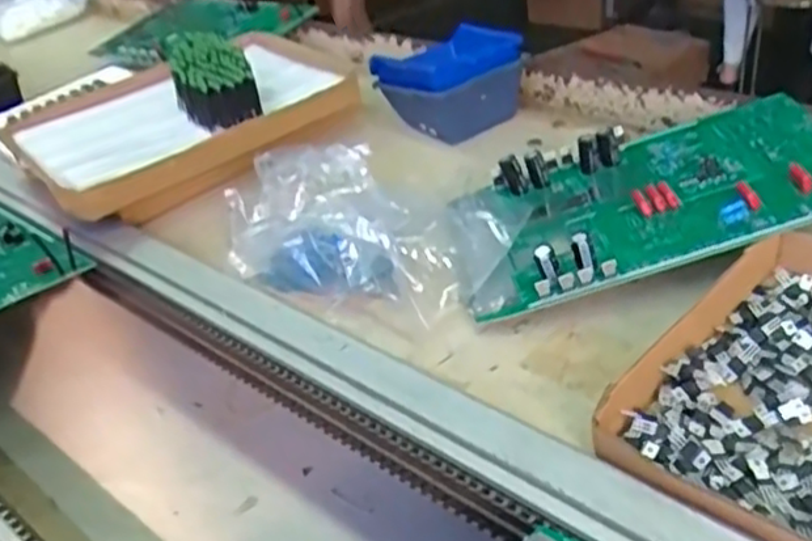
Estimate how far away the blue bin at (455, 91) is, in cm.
85.2
